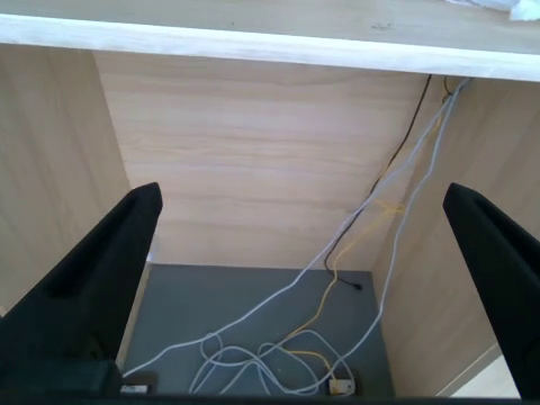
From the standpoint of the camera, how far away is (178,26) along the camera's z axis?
25.8 cm

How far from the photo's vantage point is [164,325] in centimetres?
106.9

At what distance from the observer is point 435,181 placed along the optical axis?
2.707ft

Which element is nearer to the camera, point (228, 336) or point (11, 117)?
point (11, 117)

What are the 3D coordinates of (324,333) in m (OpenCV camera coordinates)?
(0.157, 0.385, 1.080)

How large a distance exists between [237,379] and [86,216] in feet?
1.93

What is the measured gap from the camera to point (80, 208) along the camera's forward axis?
0.71 m

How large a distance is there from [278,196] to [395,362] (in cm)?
55.5

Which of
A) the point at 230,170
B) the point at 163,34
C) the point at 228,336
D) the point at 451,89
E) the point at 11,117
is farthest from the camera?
the point at 228,336

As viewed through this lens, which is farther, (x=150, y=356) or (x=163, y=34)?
(x=150, y=356)

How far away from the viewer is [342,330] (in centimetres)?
109.0

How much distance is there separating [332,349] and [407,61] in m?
0.94

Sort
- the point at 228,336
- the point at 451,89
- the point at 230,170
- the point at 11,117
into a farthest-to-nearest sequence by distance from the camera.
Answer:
the point at 228,336 → the point at 230,170 → the point at 451,89 → the point at 11,117

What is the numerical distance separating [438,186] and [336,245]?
0.39 m

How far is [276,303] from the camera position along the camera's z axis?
1.13m

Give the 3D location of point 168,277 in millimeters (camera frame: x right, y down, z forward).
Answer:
(-315, 234, 1155)

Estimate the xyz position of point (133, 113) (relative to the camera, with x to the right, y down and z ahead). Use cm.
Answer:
(-29.3, -19.0, 81.2)

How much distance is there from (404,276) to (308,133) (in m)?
0.45

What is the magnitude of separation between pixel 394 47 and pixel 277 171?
0.67 m

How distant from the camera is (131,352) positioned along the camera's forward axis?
1.03 m

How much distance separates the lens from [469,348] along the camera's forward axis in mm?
688

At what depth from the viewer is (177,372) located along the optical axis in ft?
3.28
